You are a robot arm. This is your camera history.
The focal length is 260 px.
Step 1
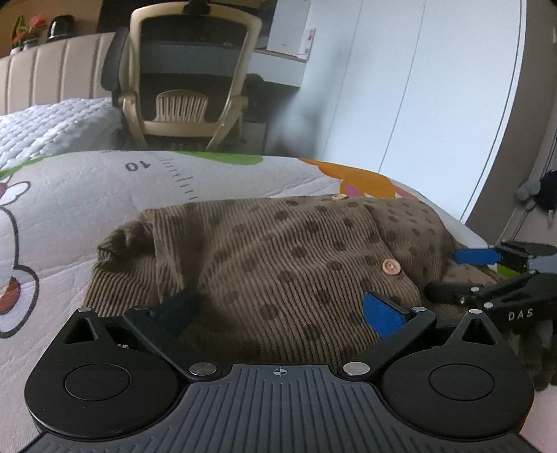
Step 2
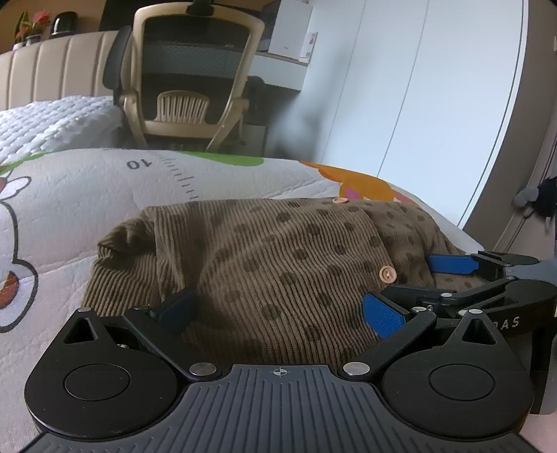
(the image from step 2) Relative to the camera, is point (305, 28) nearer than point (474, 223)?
Nope.
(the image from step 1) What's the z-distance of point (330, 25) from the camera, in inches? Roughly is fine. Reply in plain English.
Its depth is about 43 inches.
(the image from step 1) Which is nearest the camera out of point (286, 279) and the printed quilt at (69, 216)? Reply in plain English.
That would be point (286, 279).
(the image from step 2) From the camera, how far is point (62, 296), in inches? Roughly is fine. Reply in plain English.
The camera is 6 inches from point (62, 296).
